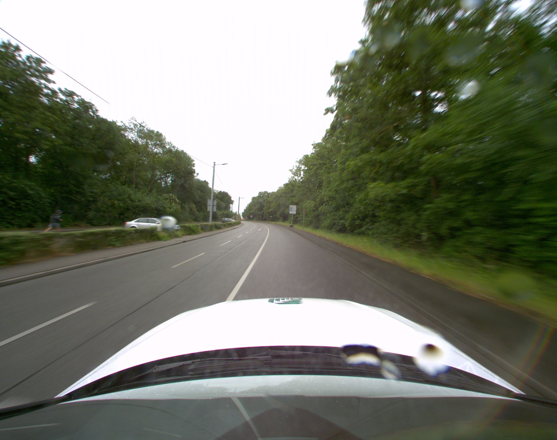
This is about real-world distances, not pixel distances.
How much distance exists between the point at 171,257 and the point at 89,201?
33.5m

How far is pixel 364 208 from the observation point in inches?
580

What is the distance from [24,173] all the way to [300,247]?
31954 millimetres

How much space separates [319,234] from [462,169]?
42.3 ft

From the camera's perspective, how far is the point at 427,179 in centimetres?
950

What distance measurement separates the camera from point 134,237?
1205cm

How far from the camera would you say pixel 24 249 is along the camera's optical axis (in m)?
6.82

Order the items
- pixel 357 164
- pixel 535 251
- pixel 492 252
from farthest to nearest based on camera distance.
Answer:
pixel 357 164, pixel 492 252, pixel 535 251

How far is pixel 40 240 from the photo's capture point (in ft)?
23.7

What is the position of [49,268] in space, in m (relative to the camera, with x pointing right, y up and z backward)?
(-7.13, -1.49, -6.39)

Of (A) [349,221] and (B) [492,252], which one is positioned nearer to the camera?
(B) [492,252]

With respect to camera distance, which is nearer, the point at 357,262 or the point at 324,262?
the point at 357,262

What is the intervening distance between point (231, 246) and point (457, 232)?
10.2 m

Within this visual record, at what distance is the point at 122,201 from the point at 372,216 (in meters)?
34.8

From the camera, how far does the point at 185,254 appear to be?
951cm

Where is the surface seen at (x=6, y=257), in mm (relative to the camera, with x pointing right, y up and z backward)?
(-8235, -1150, -6226)

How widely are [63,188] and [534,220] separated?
37768mm

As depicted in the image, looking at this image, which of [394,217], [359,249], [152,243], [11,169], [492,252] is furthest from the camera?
[11,169]

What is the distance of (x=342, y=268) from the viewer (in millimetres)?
6456

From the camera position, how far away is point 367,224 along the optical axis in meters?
15.5

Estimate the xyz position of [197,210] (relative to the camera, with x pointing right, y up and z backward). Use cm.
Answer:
(-2871, 266, -7059)

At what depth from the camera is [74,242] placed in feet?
28.0

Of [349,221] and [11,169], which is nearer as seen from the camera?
[349,221]
